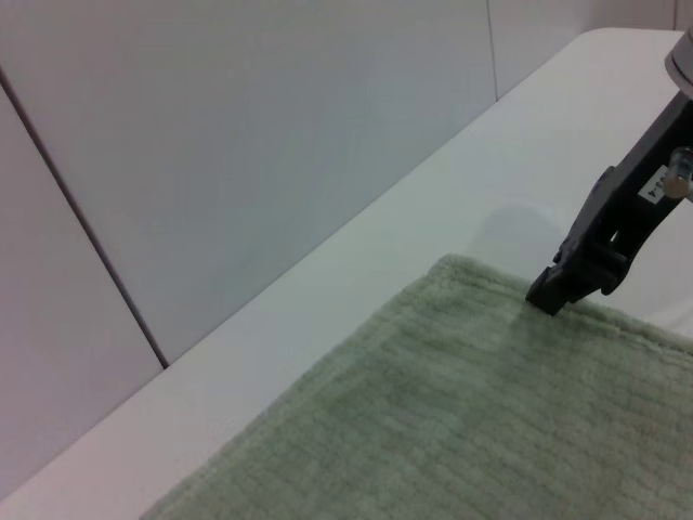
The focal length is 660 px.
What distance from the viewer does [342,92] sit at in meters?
0.476

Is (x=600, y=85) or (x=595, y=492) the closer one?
(x=595, y=492)

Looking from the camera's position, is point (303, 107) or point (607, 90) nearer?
point (303, 107)

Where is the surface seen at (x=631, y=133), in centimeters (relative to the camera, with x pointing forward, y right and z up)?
(52.5, 23.1, 10.2)

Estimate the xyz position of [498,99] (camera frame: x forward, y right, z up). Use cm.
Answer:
(62.8, 15.1, 15.5)

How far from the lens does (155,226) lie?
40.3 cm

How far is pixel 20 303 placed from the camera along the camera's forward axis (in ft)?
1.185

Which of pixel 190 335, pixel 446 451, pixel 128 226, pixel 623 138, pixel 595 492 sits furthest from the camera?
pixel 623 138

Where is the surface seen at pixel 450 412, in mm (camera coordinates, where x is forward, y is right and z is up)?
(351, 59, -79)

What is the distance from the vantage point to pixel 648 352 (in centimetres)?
34.9

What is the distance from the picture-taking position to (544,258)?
43.5cm

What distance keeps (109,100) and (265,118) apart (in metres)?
0.108

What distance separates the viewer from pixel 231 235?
446 mm

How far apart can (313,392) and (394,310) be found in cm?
7.8

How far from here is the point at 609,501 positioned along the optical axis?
0.294 meters

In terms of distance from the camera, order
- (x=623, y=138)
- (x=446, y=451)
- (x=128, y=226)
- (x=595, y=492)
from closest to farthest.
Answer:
(x=595, y=492)
(x=446, y=451)
(x=128, y=226)
(x=623, y=138)

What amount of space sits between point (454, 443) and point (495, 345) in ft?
0.232

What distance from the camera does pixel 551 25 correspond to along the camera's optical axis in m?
0.653

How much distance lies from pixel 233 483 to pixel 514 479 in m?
0.143

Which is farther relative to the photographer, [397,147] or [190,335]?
[397,147]

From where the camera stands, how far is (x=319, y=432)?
361 millimetres

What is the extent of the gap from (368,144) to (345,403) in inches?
8.79

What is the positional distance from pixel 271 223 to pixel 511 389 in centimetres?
20.4
